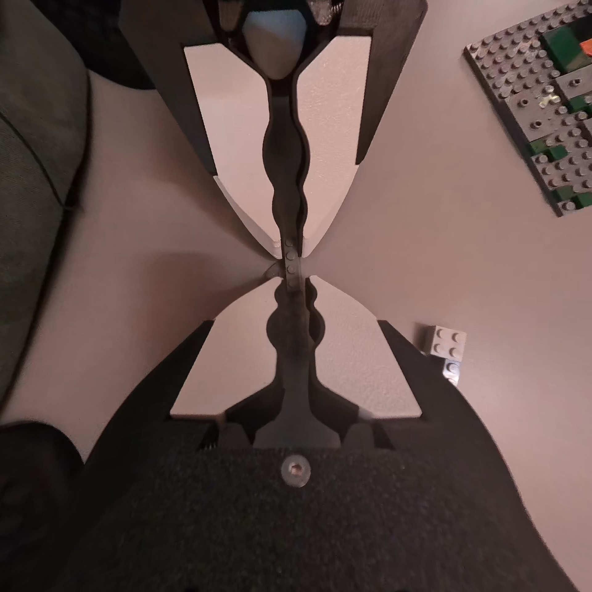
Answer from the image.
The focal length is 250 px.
> Looking at this photo, what's the depth of the spot at (229, 185), in inches?
4.4 inches
> For the log: distance between the spot at (452, 141) and the spot at (9, 190), in inches?
10.2 inches
> Say the depth of the spot at (507, 482). In inches, please.
2.0 inches
> Okay, the spot at (9, 190) versus the spot at (326, 399): which one's closer to the camera?
The spot at (326, 399)
